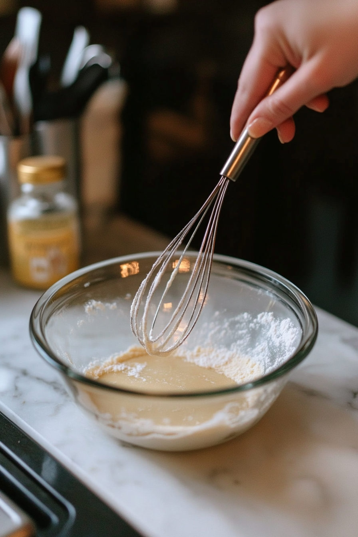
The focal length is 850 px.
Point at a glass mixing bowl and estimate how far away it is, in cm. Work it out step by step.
Position in the image: (221, 325)
Endpoints: (34, 345), (309, 349)
Size in the image = √((309 - 34)² + (349 - 345)²) = 275 px
Real size ≈ 22.4 cm
Depth = focal length · real size / size in the image = 850 · 22.4 / 275 = 69.2 cm
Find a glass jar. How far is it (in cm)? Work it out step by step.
Position in the image: (43, 224)
Endpoints: (42, 288), (44, 156)
Size in the image = √((44 - 42)² + (288 - 156)²) = 132 px
Real size ≈ 13.1 cm
Depth = focal length · real size / size in the image = 850 · 13.1 / 132 = 84.4 cm
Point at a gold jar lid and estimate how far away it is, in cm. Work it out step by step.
Position in the image: (41, 170)
Endpoints: (17, 171), (65, 168)
Size in the image = √((65 - 17)² + (171 - 168)²) = 48 px
Real size ≈ 4.6 cm
Depth = focal length · real size / size in the image = 850 · 4.6 / 48 = 81.5 cm
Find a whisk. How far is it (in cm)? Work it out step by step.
Position in the image: (179, 265)
Endpoints: (148, 351), (287, 68)
Size in the image = √((287 - 148)² + (351 - 68)²) = 315 px
Real size ≈ 26.4 cm
Depth = focal length · real size / size in the image = 850 · 26.4 / 315 = 71.2 cm
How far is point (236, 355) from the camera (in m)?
0.73
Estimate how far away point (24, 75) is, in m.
0.84
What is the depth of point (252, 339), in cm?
72.5
